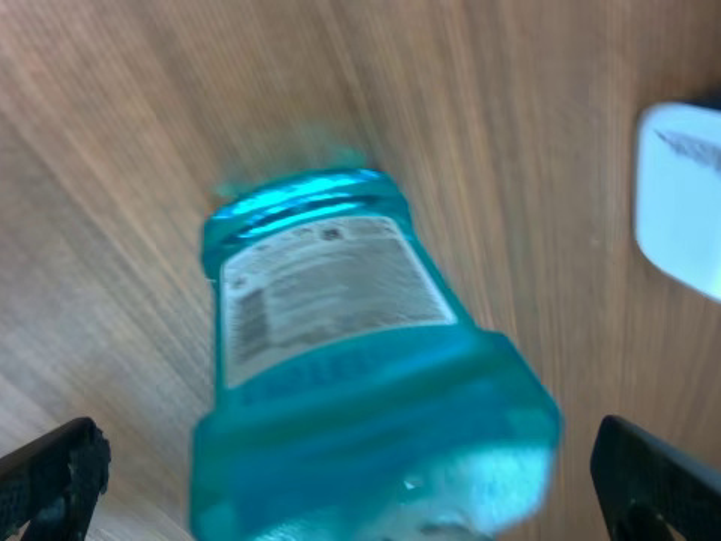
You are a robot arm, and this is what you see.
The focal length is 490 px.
If the arm picks up objects in order from the left of the image to the right, which does it grab first, the barcode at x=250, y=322 or the mouthwash bottle at x=376, y=436?
Answer:
The barcode
With 12 o'clock as straight ahead, which is closer to the direction of the barcode for a viewer at the camera looking where it looks: 9 o'clock or 3 o'clock?
Answer:
9 o'clock
